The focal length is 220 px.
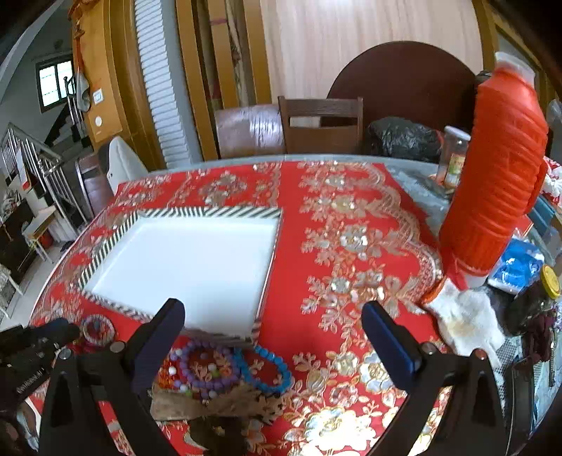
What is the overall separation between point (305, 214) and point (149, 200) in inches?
16.71

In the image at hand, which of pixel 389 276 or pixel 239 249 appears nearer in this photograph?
pixel 389 276

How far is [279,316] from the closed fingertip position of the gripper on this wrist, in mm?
131

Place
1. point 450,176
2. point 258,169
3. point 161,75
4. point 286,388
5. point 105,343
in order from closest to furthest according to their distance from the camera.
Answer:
point 286,388 → point 105,343 → point 450,176 → point 258,169 → point 161,75

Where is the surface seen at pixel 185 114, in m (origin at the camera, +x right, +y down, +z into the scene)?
(-0.501, -0.732, 1.029)

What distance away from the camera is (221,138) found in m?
1.011

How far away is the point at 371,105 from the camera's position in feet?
2.719

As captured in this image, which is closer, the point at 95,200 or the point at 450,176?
the point at 450,176

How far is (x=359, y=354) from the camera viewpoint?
0.197 meters

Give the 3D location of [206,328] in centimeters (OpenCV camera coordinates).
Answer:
(-7.9, 10.7, 23.7)

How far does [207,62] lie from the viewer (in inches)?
33.22

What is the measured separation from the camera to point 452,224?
24.4 cm

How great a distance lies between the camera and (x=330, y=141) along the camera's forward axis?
883mm

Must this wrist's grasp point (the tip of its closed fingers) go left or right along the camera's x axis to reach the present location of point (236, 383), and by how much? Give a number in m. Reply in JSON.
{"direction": "left", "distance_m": 0.038}

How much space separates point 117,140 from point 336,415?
1.232 meters

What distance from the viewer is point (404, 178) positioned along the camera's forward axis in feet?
1.598

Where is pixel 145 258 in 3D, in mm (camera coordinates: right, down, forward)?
(-227, 34, 340)

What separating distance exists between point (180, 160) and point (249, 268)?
3.710ft

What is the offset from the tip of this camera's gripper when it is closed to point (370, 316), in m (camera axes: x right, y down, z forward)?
(0.048, 0.002, -0.035)

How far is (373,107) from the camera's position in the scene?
0.829 m

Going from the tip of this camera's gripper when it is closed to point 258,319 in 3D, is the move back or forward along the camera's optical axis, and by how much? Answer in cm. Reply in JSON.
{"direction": "forward", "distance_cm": 7.4}

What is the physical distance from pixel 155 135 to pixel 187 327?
4.136ft

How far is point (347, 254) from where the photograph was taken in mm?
310

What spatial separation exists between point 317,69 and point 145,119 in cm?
99.7

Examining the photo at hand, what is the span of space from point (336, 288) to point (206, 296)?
173 mm

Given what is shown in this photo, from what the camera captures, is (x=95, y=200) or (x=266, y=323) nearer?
(x=266, y=323)

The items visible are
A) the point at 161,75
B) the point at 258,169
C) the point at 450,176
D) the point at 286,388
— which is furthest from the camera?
the point at 161,75
